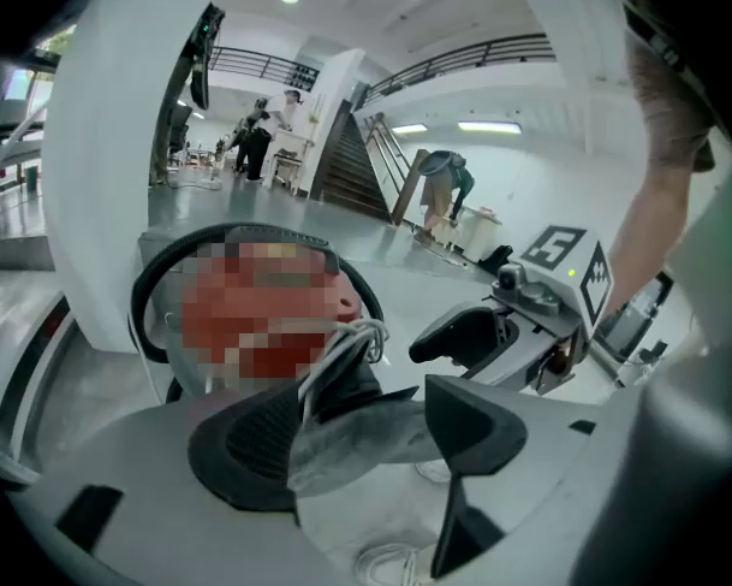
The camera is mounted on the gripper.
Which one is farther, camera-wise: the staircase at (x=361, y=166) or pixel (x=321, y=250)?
the staircase at (x=361, y=166)

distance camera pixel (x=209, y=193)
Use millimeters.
973mm

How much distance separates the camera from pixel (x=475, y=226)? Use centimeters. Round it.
264cm

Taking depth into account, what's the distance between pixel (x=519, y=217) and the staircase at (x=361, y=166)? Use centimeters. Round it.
285cm

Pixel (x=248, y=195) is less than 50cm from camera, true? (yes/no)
no

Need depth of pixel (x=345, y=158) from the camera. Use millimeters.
2816mm

